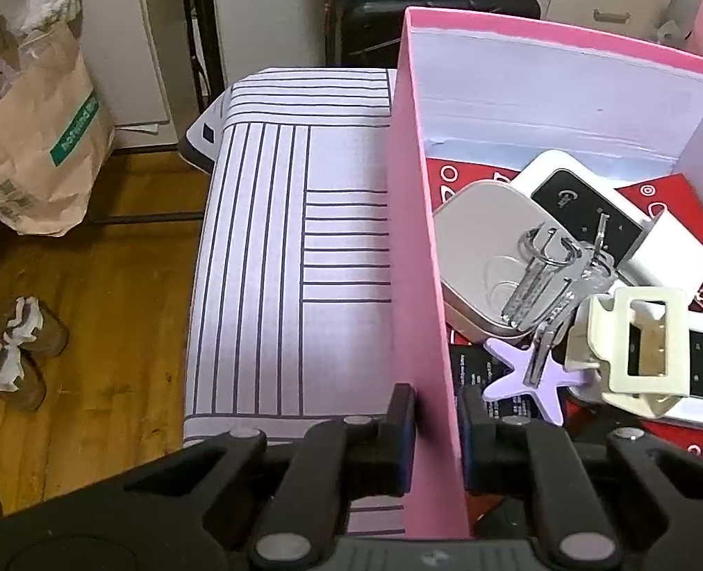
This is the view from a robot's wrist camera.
further back: point (114, 201) or point (530, 328) = Point (114, 201)
estimated depth of point (296, 501) = 0.073 m
sensor-to-point (690, 91) distance = 0.250 m
range to point (54, 423) = 0.901 m
point (650, 451)-point (586, 85) closer to camera = Point (650, 451)
true distance point (586, 85) to point (54, 423) = 1.058 m
